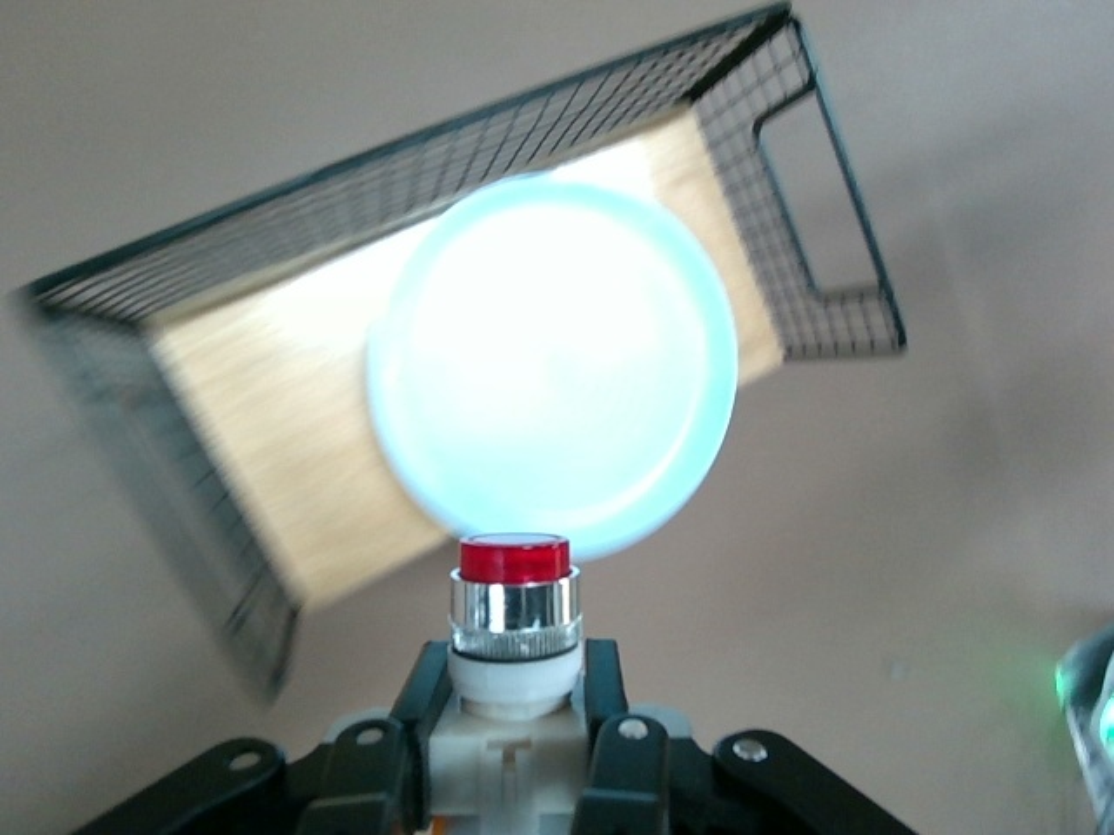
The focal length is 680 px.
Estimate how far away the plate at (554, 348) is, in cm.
34.4
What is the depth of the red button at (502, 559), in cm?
13.9
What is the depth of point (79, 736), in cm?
43.7
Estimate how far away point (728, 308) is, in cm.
35.6
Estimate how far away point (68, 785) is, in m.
0.438
